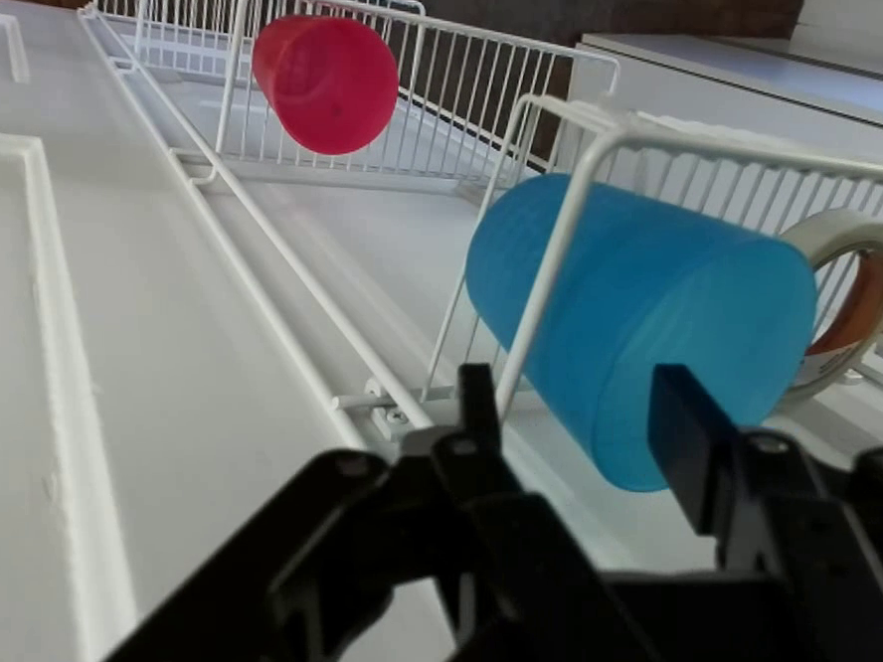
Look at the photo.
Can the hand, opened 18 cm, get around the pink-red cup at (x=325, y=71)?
Yep
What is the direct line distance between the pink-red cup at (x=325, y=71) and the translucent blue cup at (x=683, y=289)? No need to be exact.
The distance is about 31 cm.
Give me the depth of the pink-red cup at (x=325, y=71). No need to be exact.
That's 43 cm.
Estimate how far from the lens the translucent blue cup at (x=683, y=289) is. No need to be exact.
It's about 17 cm away.
